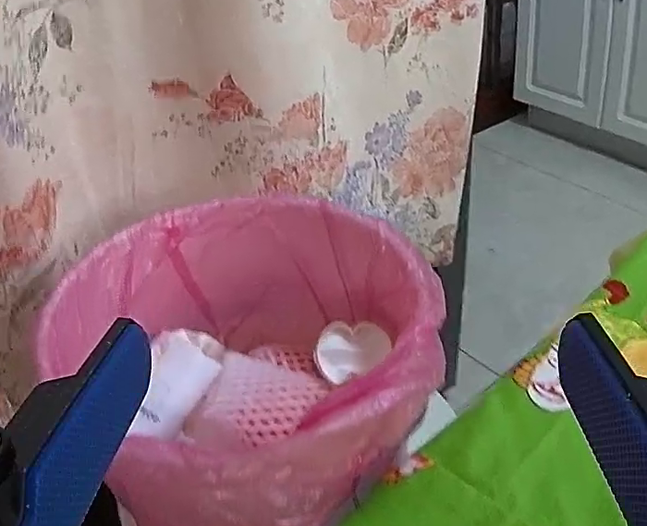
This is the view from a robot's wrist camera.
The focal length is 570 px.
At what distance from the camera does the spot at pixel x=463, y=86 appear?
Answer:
648 mm
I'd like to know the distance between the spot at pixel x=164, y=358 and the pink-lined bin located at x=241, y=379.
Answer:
59 mm
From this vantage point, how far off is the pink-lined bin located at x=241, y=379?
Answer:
363 mm
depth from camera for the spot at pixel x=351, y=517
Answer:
290 mm
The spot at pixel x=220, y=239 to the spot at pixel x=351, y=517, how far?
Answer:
230 mm
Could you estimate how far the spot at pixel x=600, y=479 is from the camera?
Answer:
282 mm
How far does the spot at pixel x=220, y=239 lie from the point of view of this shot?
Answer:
431 mm
